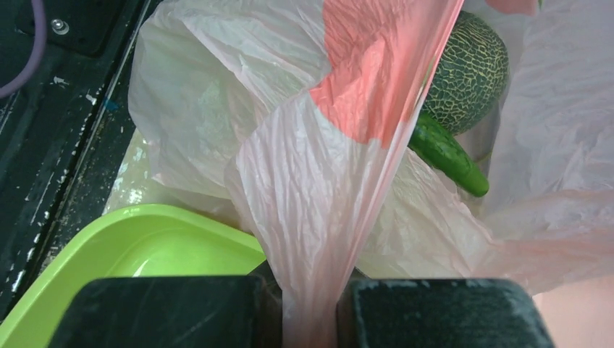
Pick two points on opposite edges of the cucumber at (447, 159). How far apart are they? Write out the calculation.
True size ~ 2.5 cm
Endpoints: (438, 169), (460, 145)
Size in pixels = sqrt((460 - 438)**2 + (169 - 145)**2) = 33 px
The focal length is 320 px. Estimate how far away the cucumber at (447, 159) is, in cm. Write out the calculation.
Distance from the camera = focal length * true size / size in pixels = 320 * 2.5 / 33 = 24.2 cm
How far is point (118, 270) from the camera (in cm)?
26.8
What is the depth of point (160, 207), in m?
0.219
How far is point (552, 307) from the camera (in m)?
0.371
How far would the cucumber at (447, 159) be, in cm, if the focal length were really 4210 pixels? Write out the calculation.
Distance from the camera = focal length * true size / size in pixels = 4210 * 2.5 / 33 = 318.9 cm
